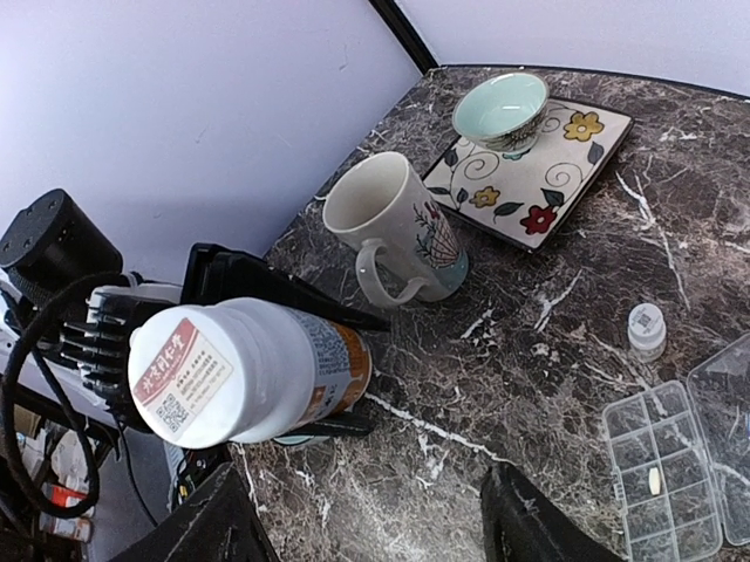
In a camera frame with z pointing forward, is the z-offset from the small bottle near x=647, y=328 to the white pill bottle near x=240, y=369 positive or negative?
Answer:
negative
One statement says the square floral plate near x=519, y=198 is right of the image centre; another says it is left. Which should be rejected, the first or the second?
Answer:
the second
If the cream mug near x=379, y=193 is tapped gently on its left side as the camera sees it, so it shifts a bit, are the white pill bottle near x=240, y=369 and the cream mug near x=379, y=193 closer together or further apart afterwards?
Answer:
further apart
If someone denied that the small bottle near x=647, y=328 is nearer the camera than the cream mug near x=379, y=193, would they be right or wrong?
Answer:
wrong
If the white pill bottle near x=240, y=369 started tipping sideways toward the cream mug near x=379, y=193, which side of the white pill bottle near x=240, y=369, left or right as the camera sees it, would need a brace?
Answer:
right
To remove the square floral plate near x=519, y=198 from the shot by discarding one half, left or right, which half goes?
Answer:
right
